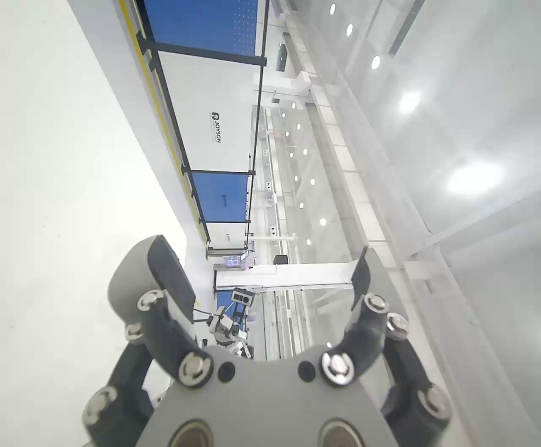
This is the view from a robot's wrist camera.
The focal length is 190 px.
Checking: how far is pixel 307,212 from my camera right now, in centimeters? 546
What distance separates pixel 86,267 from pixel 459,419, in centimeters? 469
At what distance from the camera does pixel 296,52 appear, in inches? 215
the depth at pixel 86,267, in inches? 12
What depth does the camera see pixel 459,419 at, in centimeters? 267
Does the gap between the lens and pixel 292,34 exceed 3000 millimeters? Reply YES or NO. YES.
